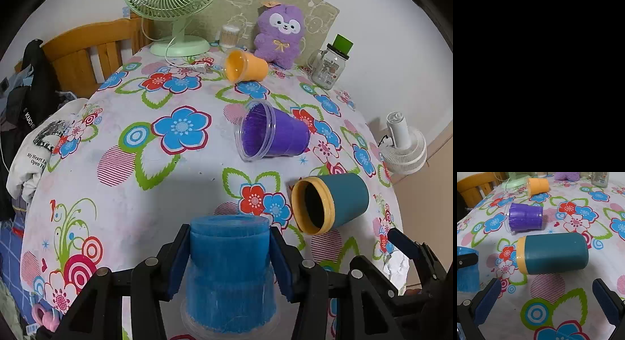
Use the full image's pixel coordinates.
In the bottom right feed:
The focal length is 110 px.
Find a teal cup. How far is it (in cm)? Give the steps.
Pixel: (553, 253)
Edges: (516, 256), (588, 250)
Span in pixels = √((588 − 516)² + (256 − 250)²) = 72 px
Actual span ≈ 10.8 cm
Depth = focal length × actual span / span in pixels = 110 × 10.8 / 72 = 16.5 cm
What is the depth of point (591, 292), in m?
0.162
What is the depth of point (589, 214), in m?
0.277
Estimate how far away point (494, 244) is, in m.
0.253
